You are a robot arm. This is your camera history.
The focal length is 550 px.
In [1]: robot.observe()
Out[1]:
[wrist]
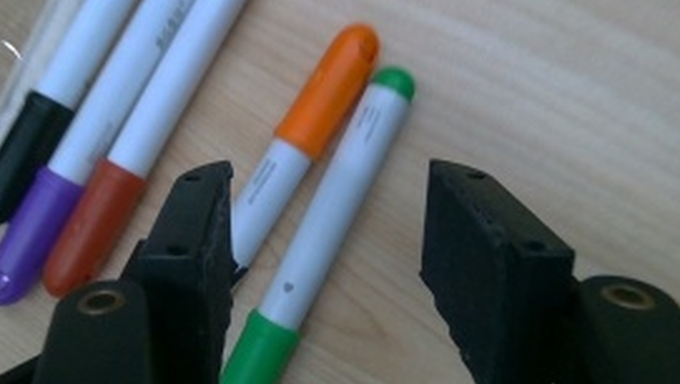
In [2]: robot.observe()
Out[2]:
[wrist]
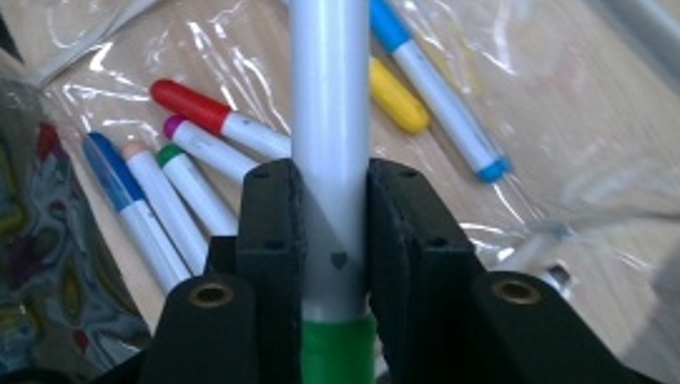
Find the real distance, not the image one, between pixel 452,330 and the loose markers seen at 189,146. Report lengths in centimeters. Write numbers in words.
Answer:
Twenty-three centimetres
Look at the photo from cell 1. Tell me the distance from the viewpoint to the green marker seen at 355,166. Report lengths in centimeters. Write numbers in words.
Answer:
Seventeen centimetres
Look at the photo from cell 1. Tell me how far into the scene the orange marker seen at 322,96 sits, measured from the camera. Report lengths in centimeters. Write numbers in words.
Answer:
Seventeen centimetres
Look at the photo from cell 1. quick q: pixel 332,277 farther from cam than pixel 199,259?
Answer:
Yes
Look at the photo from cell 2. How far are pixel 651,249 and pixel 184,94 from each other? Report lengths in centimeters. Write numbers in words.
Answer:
Twenty-seven centimetres
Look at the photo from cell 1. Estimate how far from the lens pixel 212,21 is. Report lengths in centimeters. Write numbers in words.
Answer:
Eighteen centimetres
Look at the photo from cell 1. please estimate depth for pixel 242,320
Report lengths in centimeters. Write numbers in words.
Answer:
Eighteen centimetres
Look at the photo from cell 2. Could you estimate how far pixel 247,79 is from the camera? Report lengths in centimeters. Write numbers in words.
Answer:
Thirty centimetres
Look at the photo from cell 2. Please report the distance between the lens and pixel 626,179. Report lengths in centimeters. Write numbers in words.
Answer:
Thirty-two centimetres
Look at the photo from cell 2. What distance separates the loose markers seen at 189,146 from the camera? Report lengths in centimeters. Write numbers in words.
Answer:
Twenty-nine centimetres
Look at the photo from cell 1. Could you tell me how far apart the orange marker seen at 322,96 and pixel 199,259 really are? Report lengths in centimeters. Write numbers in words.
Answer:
Eleven centimetres
